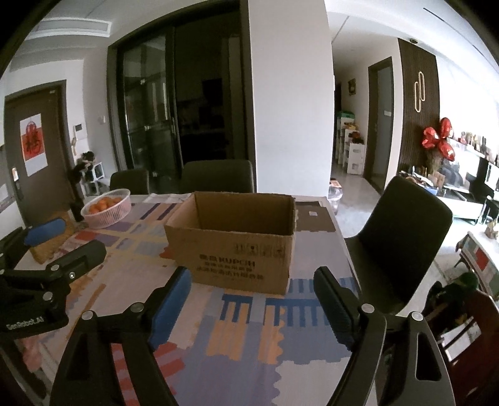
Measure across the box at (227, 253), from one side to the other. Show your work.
Physical size: about 20.7 cm
Edge pixels: (224, 287), (233, 193)
Size in pixels = sqrt((233 - 224)^2 + (287 - 193)^2) = 94 px
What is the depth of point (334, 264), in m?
0.424
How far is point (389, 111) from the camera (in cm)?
208.1
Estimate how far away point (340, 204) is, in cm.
228.1
